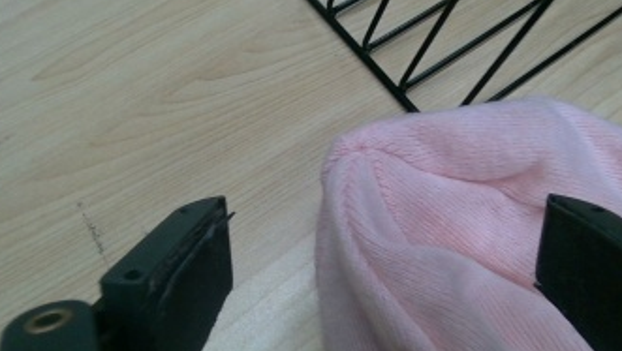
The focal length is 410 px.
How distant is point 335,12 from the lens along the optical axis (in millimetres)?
232

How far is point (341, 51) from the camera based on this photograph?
0.733 feet

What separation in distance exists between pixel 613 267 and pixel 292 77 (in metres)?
0.18

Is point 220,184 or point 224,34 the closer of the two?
point 220,184

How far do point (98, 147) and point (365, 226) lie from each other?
0.15m

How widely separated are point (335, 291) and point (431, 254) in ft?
0.17

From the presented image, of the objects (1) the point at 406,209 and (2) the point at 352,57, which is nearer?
(1) the point at 406,209

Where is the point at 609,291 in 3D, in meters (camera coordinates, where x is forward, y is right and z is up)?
(0.071, 0.056, -0.022)

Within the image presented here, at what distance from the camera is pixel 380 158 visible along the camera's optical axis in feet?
0.49

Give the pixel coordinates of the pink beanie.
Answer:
(468, 233)

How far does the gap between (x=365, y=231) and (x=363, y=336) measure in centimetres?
4.6

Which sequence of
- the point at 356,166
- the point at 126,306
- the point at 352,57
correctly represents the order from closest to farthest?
the point at 126,306 < the point at 356,166 < the point at 352,57

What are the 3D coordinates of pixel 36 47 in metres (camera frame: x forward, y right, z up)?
(0.238, -0.150, 0.070)

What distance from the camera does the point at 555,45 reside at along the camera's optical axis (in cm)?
21.6

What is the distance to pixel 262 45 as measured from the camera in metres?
0.23

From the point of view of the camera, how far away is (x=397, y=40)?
0.23 meters

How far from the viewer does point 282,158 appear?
0.662ft

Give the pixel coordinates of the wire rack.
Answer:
(450, 27)

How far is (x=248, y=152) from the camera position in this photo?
20.4 centimetres
